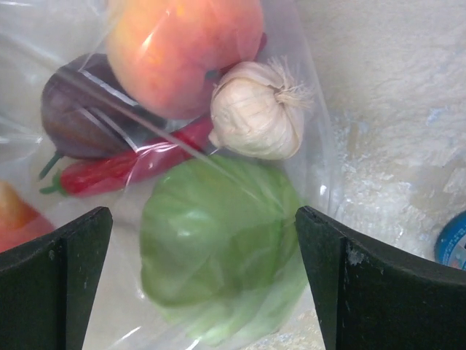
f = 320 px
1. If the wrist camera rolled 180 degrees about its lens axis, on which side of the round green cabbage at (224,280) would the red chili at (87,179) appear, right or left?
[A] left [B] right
B
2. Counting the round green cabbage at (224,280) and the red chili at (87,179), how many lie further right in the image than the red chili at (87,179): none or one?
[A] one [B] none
A
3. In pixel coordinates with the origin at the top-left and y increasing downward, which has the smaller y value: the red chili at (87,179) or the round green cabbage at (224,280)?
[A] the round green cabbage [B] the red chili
B
